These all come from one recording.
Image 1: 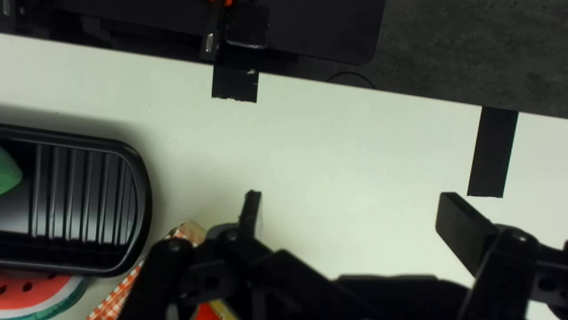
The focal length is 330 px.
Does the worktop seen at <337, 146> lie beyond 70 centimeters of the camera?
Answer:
no
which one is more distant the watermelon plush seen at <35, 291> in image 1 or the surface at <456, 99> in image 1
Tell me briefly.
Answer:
The surface at <456, 99> in image 1 is further away.
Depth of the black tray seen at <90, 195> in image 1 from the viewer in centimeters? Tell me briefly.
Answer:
Somewhere near 36.0 centimeters.
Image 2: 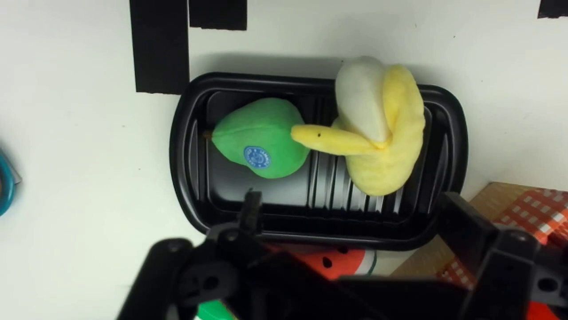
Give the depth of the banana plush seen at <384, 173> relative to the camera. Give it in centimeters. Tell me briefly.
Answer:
Roughly 24.1 centimeters from the viewpoint.
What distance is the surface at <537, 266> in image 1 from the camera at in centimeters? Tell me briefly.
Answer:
Around 10.6 centimeters.
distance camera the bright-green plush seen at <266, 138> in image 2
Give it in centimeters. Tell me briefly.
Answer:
Somewhere near 24.6 centimeters.
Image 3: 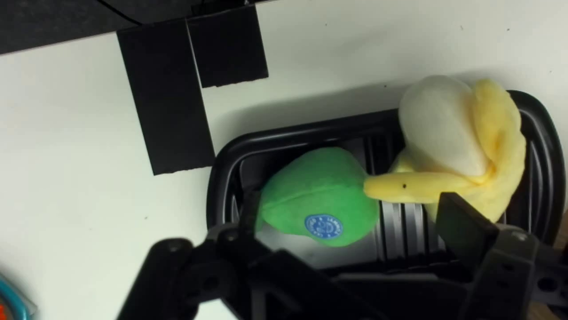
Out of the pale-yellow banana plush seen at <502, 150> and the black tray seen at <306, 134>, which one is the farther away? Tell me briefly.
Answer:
The black tray sits farther back.
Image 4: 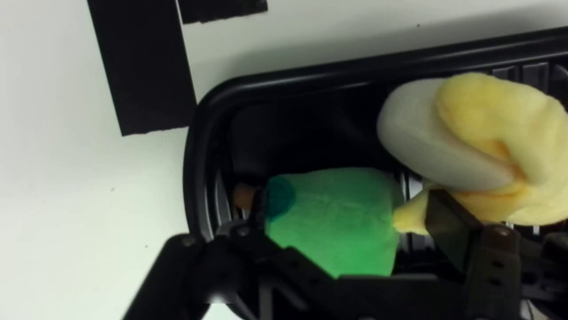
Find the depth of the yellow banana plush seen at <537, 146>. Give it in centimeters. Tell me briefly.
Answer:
Maybe 12.4 centimeters.
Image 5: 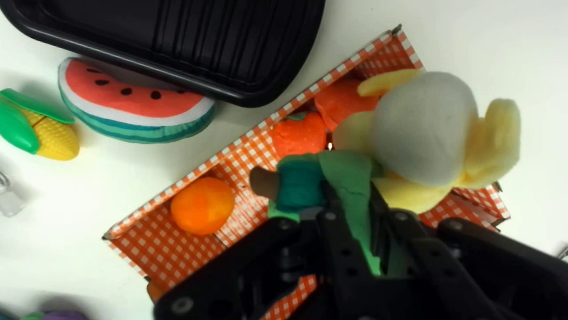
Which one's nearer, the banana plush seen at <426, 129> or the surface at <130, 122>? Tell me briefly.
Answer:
The banana plush seen at <426, 129> is closer to the camera.
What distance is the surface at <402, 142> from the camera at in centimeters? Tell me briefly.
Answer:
Looks like 15.3 centimeters.
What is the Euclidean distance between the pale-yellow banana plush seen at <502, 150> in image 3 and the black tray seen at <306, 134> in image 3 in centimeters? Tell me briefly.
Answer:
They're about 11.3 centimeters apart.
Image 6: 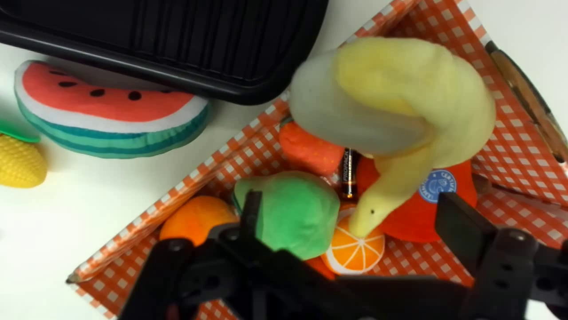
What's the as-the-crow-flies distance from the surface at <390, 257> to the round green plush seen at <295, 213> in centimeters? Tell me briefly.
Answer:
Roughly 10.7 centimeters in a straight line.
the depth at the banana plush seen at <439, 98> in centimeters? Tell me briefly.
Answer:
About 12.6 centimeters.
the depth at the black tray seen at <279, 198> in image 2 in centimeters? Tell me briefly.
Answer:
I'd say 32.5 centimeters.
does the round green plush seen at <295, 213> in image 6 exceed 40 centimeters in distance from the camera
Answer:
no
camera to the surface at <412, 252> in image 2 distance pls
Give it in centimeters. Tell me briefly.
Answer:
Estimated at 33.8 centimeters.
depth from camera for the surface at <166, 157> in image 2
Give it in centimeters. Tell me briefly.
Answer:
Estimated at 32.0 centimeters.
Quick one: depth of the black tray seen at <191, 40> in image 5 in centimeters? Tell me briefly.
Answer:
Roughly 28.9 centimeters.
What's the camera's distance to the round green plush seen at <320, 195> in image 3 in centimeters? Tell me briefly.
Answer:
About 19.9 centimeters.
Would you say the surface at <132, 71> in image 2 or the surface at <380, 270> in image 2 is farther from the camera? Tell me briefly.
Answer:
The surface at <380, 270> in image 2 is the more distant one.
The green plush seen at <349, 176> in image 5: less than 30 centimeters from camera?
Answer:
yes
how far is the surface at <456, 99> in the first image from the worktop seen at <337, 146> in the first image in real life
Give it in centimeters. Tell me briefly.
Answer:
That's roughly 103.7 centimeters.
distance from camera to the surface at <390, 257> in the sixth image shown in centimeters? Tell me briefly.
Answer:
Its depth is about 26.1 centimeters.
